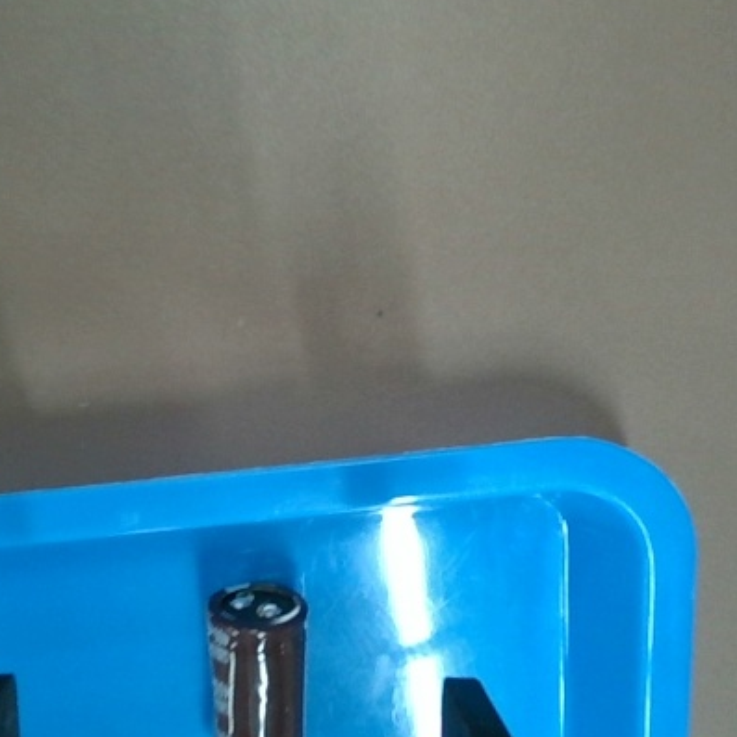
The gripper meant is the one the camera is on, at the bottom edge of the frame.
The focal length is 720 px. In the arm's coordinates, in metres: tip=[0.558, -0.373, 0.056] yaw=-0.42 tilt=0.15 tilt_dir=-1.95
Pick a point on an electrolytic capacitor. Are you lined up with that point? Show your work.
Electrolytic capacitor: pixel (258, 697)
Going straight down, the gripper lands at: (236, 641)
Gap right in the image ~ 0.006 m
Gap up in the image ~ -0.017 m
Image right, in the arm's axes = (cos(yaw), sin(yaw)) = (cos(-0.42), sin(-0.42)) = (0.913, -0.408)
Image up, in the arm's axes = (-sin(yaw), cos(yaw)) = (0.408, 0.913)
Move = gap right * image right + gap up * image up = 0.006 * (0.913, -0.408) + (-0.017) * (0.408, 0.913) = (-0.001, -0.018) m
Goal = tip + move = (0.558, -0.373) + (-0.001, -0.018) = (0.557, -0.391) m
Length of the move = sqrt((-0.001)**2 + (-0.018)**2) = 0.018 m
Lined up (within 0.02 m)? 0.018 < 0.02, so yes
